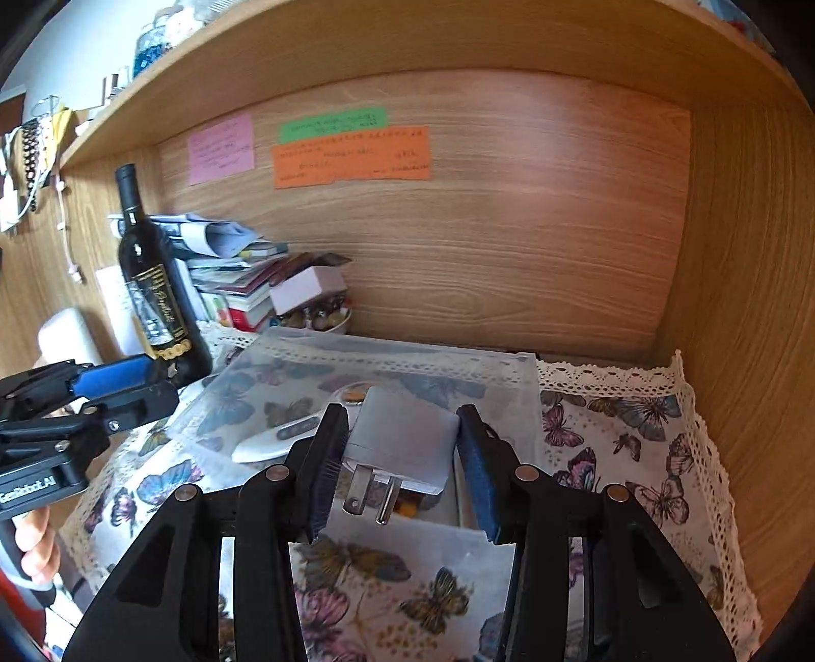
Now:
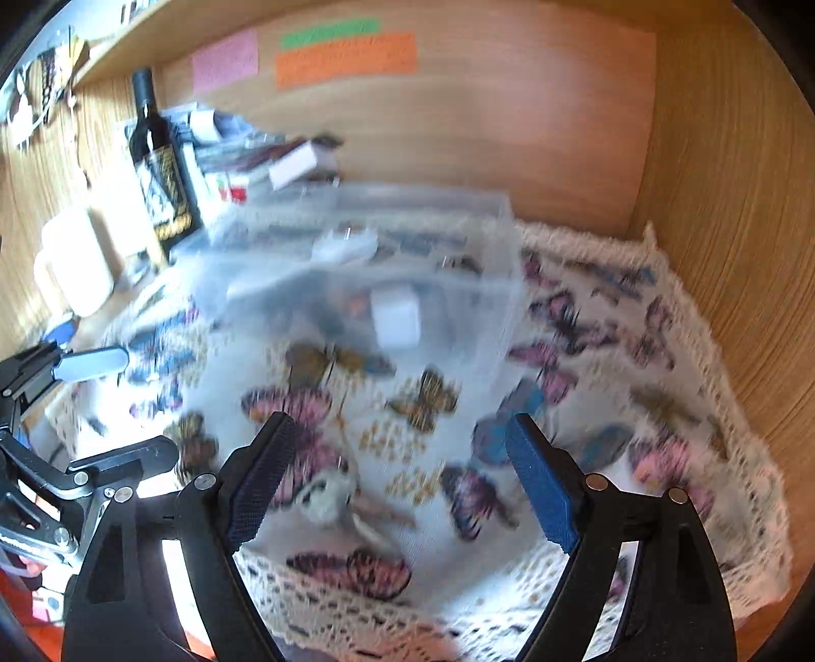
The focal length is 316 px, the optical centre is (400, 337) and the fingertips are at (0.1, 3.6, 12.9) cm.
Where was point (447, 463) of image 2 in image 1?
[455, 657]
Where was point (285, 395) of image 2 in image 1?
[303, 590]
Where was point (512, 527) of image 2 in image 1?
out of view
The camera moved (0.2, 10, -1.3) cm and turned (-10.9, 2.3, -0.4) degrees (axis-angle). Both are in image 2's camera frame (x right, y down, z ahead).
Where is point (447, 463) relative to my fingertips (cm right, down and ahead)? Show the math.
Match in image 1: (455, 657)
Lens distortion: too large to triangulate
Depth: about 15.9 cm
Right of the camera: about 2.5 cm
Down from the camera: about 6.8 cm
From the fingertips = (right, down, depth) - fingertips = (2.5, 6.8, 15.9) - (0.1, 3.6, 12.9) = (2.4, 3.2, 3.0) cm
Would the fingertips close on that exact spot? no
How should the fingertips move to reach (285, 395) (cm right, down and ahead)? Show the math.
Match in image 1: (303, 590)
Lens distortion: too large to triangulate
Depth: about 19.3 cm
Right of the camera: about -7.4 cm
Down from the camera: about 3.8 cm
From the fingertips = (right, down, depth) - fingertips = (-7.4, 3.8, 19.3) - (0.1, 3.6, 12.9) = (-7.5, 0.2, 6.4) cm
Would the fingertips close on that exact spot? no
